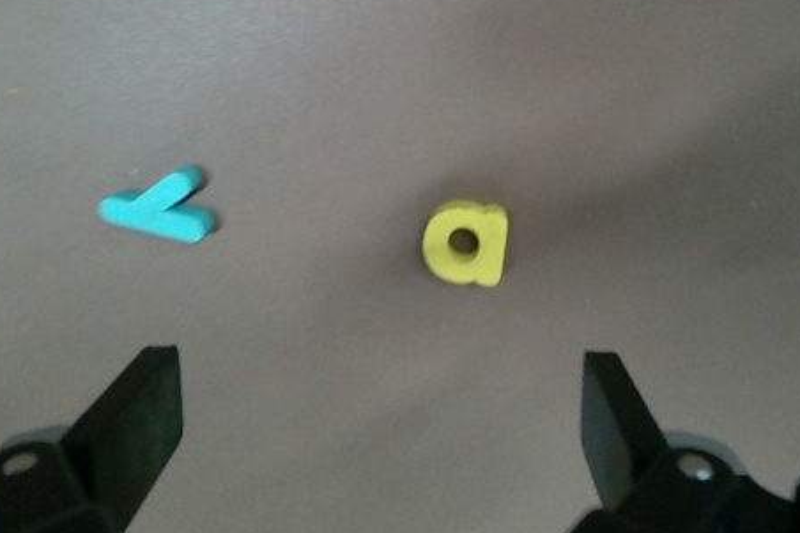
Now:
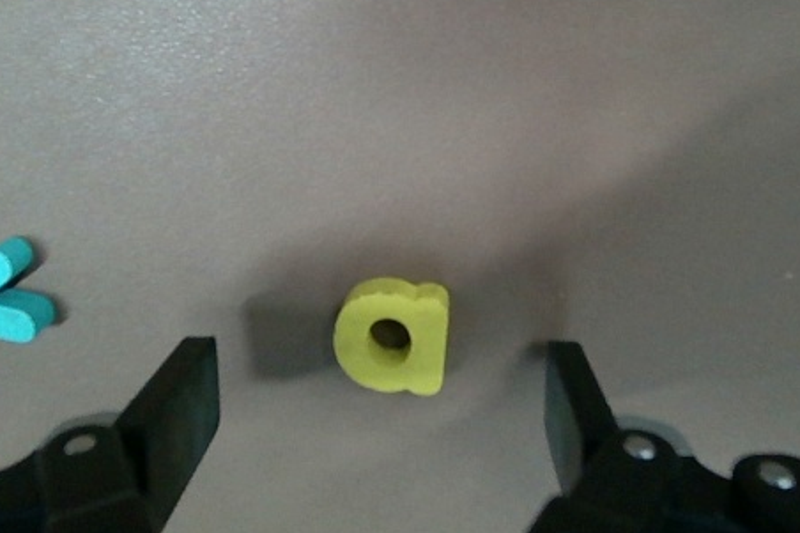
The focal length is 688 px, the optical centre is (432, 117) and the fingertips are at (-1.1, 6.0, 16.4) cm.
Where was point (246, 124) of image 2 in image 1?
[365, 86]
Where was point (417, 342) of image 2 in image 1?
[484, 245]
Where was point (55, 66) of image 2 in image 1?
[229, 40]
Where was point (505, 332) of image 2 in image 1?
[548, 239]
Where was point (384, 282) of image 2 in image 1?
[461, 202]
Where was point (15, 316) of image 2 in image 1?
[186, 222]
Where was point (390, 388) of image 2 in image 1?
[462, 280]
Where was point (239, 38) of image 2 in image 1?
[364, 23]
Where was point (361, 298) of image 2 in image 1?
[445, 212]
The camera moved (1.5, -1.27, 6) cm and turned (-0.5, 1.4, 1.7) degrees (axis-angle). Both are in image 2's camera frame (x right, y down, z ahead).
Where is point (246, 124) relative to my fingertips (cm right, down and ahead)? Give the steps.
Same point in image 1: (365, 86)
Lens distortion: small
With the camera's turn undone = (365, 86) rotated by (0.5, -1.4, -1.7) degrees = (347, 82)
Parallax in x = 347 - 246 = 101 px
Pixels from centre = 347 - 432 = -85 px
Depth = (focal length * move right - pixels from centre * move ahead) / parallax = (688 * 1.5 - (-85) * 6) / 101 = (1032 - (-510)) / 101 = 1542 / 101 = 15.3 cm
Right of the camera = (x - centre x) * depth / focal length = (246 - 432) * 15.3 / 688 = -4.1 cm
Down from the camera = (y - centre y) * depth / focal length = (124 - 117) * 15.3 / 688 = 0.2 cm
From the fingertips = (right, down, depth) - fingertips = (-4.1, 0.2, 15.3) - (-1.1, 6.0, 16.4) = (-3.0, -5.8, -1.1) cm
Between the fingers? no
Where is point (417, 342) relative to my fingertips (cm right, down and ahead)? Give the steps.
Same point in image 1: (484, 245)
Lens distortion: small
With the camera's turn undone = (484, 245) rotated by (0.5, -1.4, -1.7) degrees = (471, 237)
Parallax in y = 237 - 342 = -105 px
Pixels from centre = 237 - 117 = 120 px
Depth = (focal length * move down - pixels from centre * move ahead) / parallax = (688 * (-1.27) - 120 * 6) / (-105) = (-873.76 - 720) / (-105) = -1593.76 / (-105) = 15.2 cm
Right of the camera = (x - centre x) * depth / focal length = (417 - 432) * 15.2 / 688 = -0.3 cm
Down from the camera = (y - centre y) * depth / focal length = (342 - 117) * 15.2 / 688 = 5.0 cm
From the fingertips = (right, down, depth) - fingertips = (-0.3, 5.0, 15.2) - (-1.1, 6.0, 16.4) = (0.8, -1.0, -1.2) cm
Between the fingers? maybe
